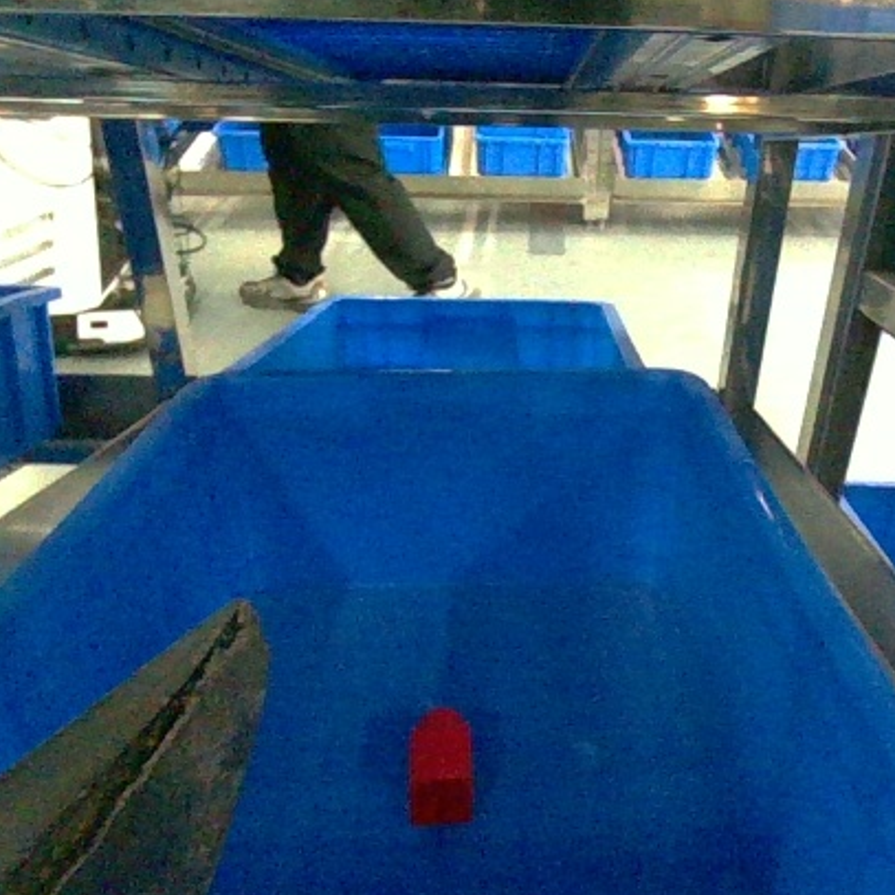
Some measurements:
width of the red block at (x=440, y=748) in scene (m) = 0.031
viewer distance to the red block at (x=440, y=748) (m) = 0.454
est. distance the blue box at (x=346, y=333) to the red block at (x=440, y=748) (m) = 0.668
the blue box at (x=346, y=333) z-depth (m) = 1.029
